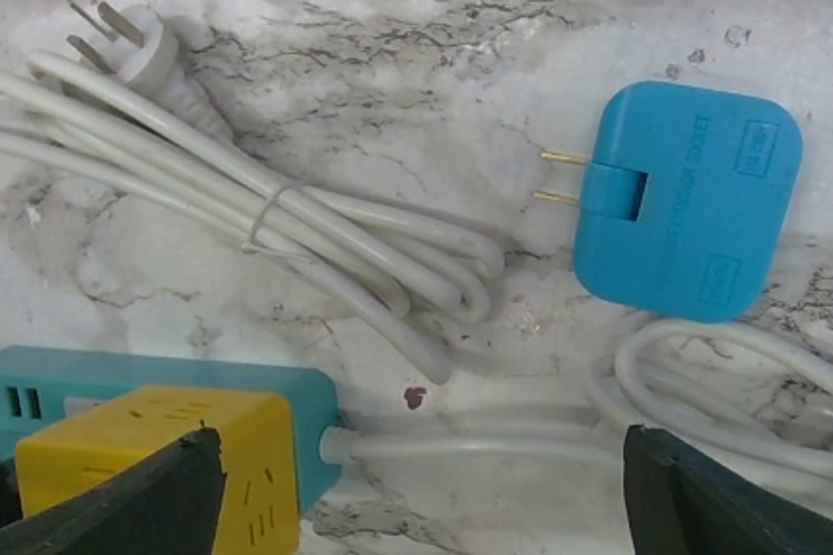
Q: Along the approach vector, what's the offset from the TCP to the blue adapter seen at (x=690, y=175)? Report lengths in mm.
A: Approximately 94 millimeters.
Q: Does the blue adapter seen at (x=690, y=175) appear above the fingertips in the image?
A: Yes.
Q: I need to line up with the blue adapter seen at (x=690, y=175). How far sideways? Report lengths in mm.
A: Should be 72 millimeters to the right.
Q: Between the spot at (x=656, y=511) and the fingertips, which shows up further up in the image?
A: The fingertips are further up in the image.
